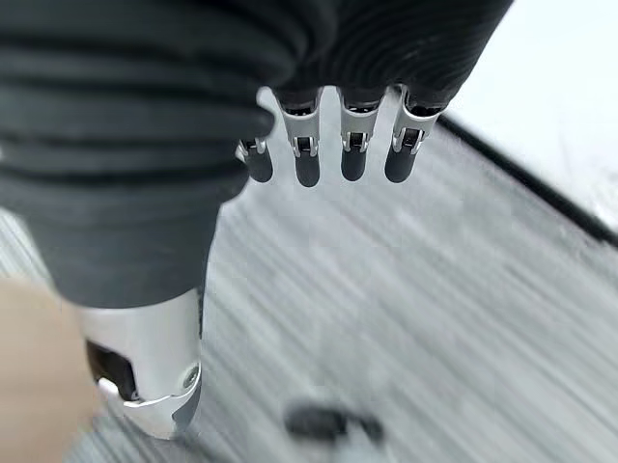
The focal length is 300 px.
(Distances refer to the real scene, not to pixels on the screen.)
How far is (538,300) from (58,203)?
80.5cm

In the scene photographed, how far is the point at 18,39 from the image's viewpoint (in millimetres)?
58

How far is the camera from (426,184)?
0.728 m

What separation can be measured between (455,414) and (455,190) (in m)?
0.476

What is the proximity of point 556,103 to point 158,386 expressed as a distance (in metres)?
0.731

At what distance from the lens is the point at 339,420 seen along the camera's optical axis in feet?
1.898

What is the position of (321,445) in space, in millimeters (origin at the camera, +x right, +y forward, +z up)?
(50, 567, -366)

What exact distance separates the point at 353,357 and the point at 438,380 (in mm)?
166

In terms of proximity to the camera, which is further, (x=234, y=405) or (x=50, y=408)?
(x=234, y=405)

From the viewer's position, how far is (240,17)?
6.4 centimetres

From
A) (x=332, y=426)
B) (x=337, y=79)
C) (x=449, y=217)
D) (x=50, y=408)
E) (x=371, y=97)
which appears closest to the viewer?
(x=337, y=79)

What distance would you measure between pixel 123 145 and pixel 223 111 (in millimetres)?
26

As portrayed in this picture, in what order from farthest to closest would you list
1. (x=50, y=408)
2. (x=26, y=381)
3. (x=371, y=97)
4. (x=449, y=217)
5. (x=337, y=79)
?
(x=449, y=217) > (x=50, y=408) > (x=26, y=381) > (x=371, y=97) > (x=337, y=79)

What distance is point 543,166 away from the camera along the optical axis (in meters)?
0.640

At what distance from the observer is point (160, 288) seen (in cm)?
11.2

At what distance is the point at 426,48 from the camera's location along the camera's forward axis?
2.37 inches

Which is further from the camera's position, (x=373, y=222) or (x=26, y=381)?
(x=373, y=222)

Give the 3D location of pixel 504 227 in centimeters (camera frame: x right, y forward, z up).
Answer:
(47.3, 69.0, 4.4)

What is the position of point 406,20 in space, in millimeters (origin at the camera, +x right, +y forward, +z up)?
(19, 53, 39)

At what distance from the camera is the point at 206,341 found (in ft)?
2.070

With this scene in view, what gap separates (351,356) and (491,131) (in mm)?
565

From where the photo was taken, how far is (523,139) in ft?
2.057

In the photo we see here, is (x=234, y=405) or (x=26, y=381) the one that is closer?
(x=26, y=381)
